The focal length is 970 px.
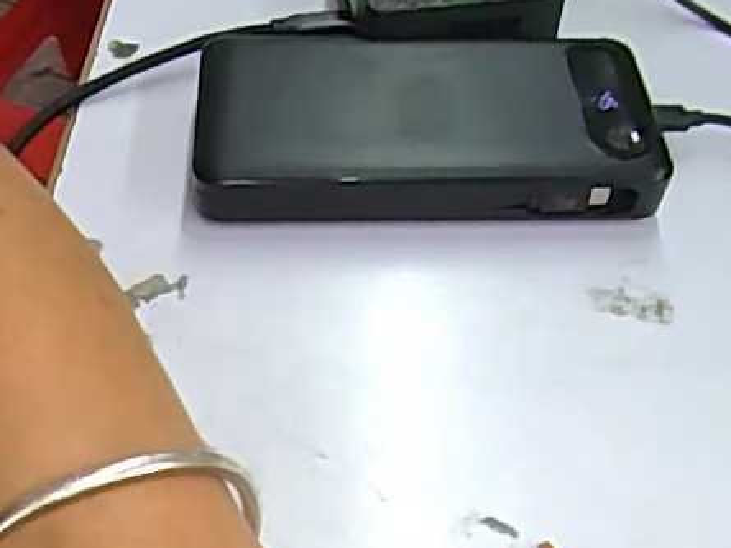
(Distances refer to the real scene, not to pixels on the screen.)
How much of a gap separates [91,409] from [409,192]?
0.471 ft

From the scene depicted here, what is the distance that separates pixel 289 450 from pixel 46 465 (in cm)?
8.6

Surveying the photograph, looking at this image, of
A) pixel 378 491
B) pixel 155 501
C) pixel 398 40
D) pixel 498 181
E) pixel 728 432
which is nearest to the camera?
pixel 155 501

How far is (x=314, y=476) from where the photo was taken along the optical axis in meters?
0.269

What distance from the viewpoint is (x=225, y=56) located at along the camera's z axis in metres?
0.350

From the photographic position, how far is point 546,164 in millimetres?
323

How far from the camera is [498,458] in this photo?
10.86 inches

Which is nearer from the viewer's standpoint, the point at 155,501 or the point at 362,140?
the point at 155,501

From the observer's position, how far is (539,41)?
1.187 feet

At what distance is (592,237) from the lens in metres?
0.330

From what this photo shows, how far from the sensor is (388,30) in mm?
359

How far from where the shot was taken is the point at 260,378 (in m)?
0.287

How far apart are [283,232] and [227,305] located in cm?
3.5

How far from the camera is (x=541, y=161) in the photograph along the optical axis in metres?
0.323

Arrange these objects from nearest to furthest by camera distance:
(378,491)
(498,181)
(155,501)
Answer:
(155,501) → (378,491) → (498,181)

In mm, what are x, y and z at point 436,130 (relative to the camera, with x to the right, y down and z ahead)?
(24, -48, 323)

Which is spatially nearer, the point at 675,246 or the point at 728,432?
the point at 728,432

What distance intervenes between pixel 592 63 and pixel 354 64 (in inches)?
3.46

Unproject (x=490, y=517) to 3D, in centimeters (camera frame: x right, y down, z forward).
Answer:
(3.4, 6.6, 26.5)

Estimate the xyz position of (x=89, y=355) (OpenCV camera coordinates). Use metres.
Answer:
(-0.063, 0.018, 0.221)

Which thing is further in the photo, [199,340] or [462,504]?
[199,340]

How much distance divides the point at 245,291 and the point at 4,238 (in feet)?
0.291

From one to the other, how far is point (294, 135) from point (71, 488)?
156mm
